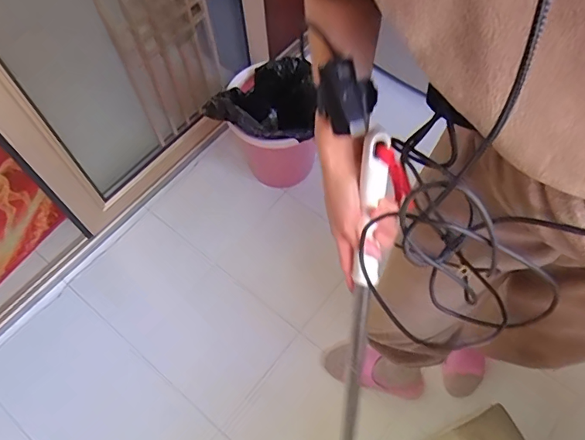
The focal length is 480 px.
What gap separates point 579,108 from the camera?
0.29 meters

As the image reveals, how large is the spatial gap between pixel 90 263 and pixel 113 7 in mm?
662

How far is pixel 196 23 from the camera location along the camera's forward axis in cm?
118.3

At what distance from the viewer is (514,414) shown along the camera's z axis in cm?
110.0

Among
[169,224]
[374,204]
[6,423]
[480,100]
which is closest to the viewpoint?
[480,100]

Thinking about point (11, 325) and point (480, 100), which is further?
point (11, 325)

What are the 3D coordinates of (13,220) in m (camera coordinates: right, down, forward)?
(-0.775, 0.001, 1.337)

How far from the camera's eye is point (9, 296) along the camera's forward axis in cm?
123.7

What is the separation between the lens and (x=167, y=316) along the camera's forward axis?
1.35m

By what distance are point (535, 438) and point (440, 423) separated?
0.20 metres

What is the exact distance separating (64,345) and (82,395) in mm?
137

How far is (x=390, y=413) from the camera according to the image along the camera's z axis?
3.697 feet

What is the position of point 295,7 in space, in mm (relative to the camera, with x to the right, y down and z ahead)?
(11, -669, 1516)

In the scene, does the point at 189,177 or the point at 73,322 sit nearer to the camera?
the point at 73,322

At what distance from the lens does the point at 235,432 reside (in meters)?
1.09

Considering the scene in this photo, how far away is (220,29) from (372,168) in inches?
35.89

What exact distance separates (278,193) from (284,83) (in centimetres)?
31.5

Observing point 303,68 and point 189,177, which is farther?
point 189,177

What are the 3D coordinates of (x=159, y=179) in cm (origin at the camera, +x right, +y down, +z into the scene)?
(-38.4, -11.7, 138.4)

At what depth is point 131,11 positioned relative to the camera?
1.02 m

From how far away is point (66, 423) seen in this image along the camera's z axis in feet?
3.92

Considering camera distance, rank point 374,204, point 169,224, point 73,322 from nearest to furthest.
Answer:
point 374,204, point 73,322, point 169,224

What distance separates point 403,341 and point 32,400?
36.71 inches
